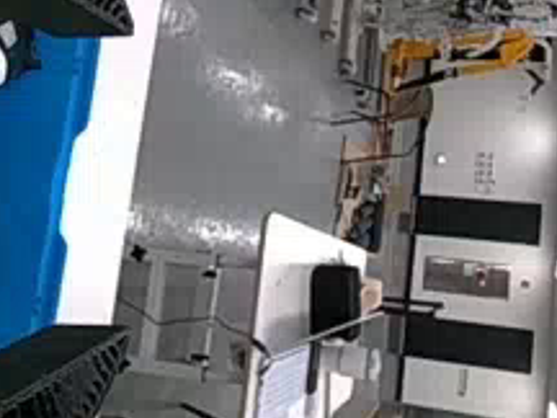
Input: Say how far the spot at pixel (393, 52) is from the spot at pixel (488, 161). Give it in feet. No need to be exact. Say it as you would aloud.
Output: ten feet
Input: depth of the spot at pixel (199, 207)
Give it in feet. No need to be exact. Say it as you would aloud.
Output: eight feet
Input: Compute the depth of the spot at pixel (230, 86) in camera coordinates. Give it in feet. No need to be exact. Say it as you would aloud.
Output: nine feet
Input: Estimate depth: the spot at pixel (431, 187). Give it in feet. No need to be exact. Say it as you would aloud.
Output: twenty-nine feet
